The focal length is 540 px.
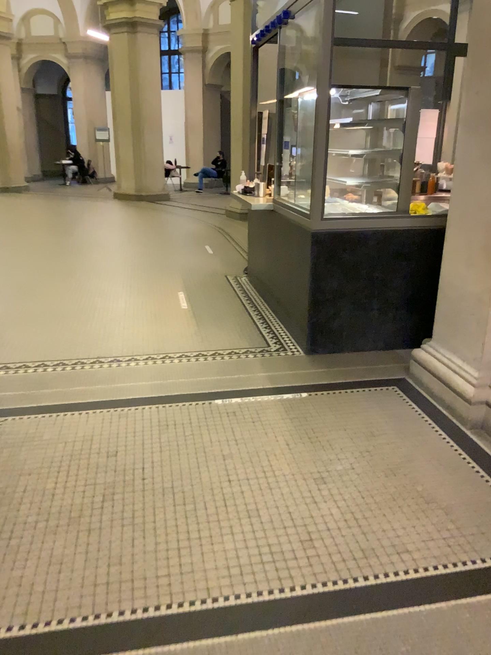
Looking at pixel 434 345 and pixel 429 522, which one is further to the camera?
pixel 434 345

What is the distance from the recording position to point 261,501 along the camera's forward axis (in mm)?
2436

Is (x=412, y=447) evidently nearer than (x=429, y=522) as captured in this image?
No

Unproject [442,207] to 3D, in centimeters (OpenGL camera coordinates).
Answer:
(133, 76, -365)

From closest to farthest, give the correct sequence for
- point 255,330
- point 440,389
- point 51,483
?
point 51,483, point 440,389, point 255,330

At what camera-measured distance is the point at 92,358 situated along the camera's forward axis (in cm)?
404

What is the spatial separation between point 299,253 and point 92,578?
9.67 feet

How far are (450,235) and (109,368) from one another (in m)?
2.42

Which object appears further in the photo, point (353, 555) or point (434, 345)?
point (434, 345)

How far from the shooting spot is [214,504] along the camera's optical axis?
7.93 feet

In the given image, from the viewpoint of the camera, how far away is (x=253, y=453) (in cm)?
282

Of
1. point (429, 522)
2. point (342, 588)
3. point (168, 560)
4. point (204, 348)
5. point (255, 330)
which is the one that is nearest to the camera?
point (342, 588)

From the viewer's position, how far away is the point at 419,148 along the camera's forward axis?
153 inches

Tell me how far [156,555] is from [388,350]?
2.63m

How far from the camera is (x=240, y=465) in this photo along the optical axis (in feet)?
8.88

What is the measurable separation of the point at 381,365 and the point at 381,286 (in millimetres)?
594

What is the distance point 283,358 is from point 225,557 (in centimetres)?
211

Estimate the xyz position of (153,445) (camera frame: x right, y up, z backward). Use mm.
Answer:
(-482, -661, -2885)

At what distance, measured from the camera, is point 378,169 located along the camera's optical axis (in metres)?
4.53

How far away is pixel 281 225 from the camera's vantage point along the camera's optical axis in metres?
4.60

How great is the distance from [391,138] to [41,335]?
3.19m

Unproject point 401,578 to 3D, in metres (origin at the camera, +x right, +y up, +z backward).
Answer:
(0.58, -0.95, -2.01)

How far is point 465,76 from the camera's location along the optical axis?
3.05 m
